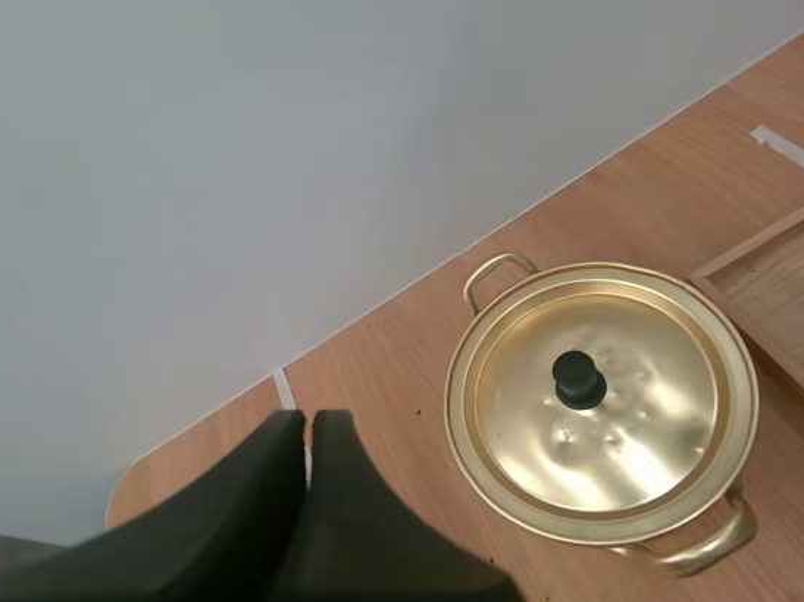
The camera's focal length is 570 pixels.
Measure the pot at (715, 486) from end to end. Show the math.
Actual size ≈ 16.8 cm
Opposite edges: (447, 373), (754, 435)
Size in the image = √((754 − 447)² + (435 − 373)²) = 313 px
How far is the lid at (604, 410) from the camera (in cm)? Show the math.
Actual size ≈ 16.6 cm
Opposite edges: (448, 378), (753, 441)
Size in the image = √((753 − 448)² + (441 − 378)²) = 311 px
Distance from the camera = focal length × actual size / size in the image = 570 × 16.6 / 311 = 30.4 cm
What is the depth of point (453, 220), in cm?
48.9
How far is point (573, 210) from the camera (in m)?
0.487
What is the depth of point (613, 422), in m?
0.308
